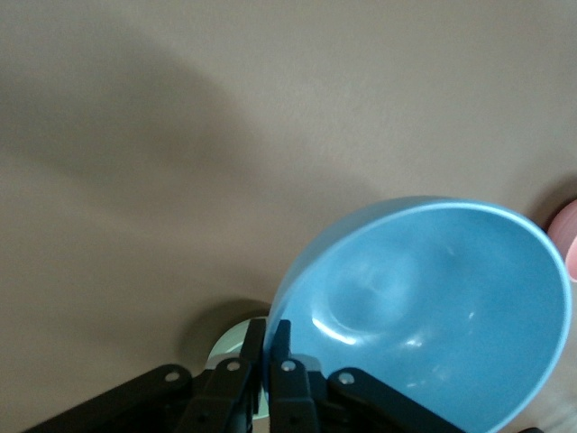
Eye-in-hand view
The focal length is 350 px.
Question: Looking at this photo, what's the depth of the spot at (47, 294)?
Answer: 316 millimetres.

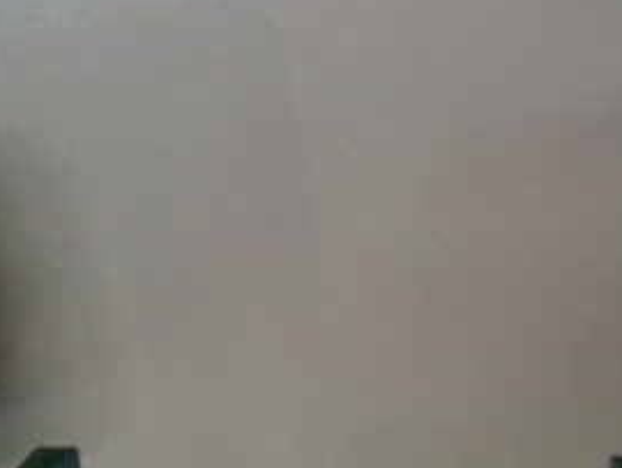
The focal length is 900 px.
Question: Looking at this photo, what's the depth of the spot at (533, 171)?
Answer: 619 millimetres.

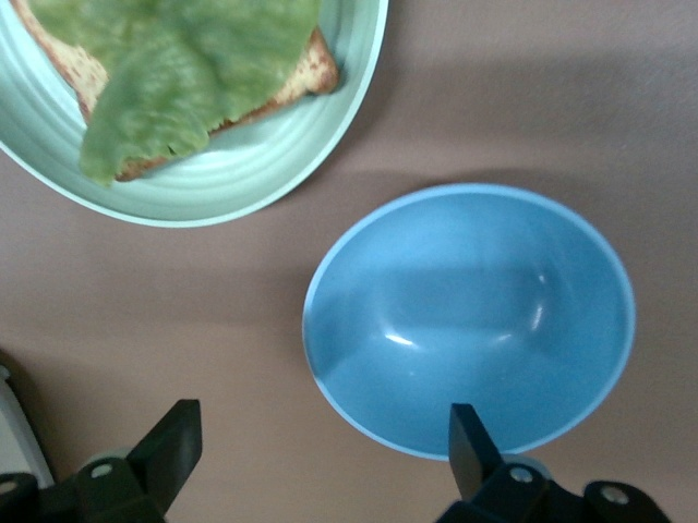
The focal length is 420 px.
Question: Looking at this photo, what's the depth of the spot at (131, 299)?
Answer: 253 millimetres.

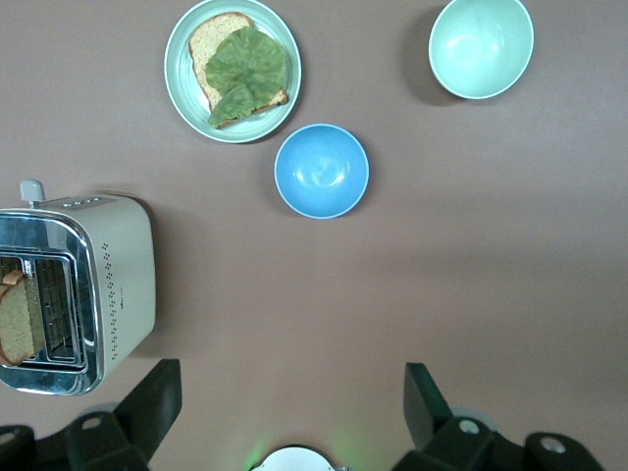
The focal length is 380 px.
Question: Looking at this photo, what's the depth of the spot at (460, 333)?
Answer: 649 millimetres.

